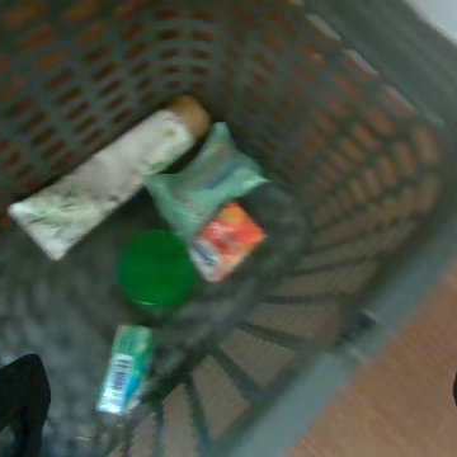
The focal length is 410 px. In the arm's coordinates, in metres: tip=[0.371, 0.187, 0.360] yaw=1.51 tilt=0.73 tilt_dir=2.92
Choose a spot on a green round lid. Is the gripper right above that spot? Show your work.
Green round lid: pixel (156, 268)
Where the gripper would land: (204, 346)
Offset right in the image ≈ -0.046 m
Offset up in the image ≈ 0.065 m
Image right, in the arm's axes = (cos(yaw), sin(yaw)) = (cos(1.51), sin(1.51)) = (0.061, 0.998)
Image up, in the arm's axes = (-sin(yaw), cos(yaw)) = (-0.998, 0.061)
Move = offset right × image right + offset up × image up = -0.046 × (0.061, 0.998) + 0.065 × (-0.998, 0.061) = (-0.068, -0.042) m
Target = tip + move = (0.371, 0.187) + (-0.068, -0.042) = (0.303, 0.145) m
Length of the move = √((-0.068)² + (-0.042)²) = 0.080 m
Lined up (within 0.02 m)? 0.080 ≥ 0.02, so no
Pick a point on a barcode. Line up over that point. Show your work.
Barcode: pixel (122, 362)
Where the gripper would land: (204, 346)
Offset right in the image ≈ -0.072 m
Offset up in the image ≈ -0.013 m
Image right, in the arm's axes = (cos(yaw), sin(yaw)) = (cos(1.51), sin(1.51)) = (0.061, 0.998)
Image up, in the arm's axes = (-sin(yaw), cos(yaw)) = (-0.998, 0.061)
Move = offset right × image right + offset up × image up = -0.072 × (0.061, 0.998) + (-0.013) × (-0.998, 0.061) = (0.009, -0.073) m
Target = tip + move = (0.371, 0.187) + (0.009, -0.073) = (0.380, 0.114) m
Length of the move = √(0.009² + (-0.073)²) = 0.074 m
Lined up before the move (within 0.02 m)? 0.074 ≥ 0.02, so no
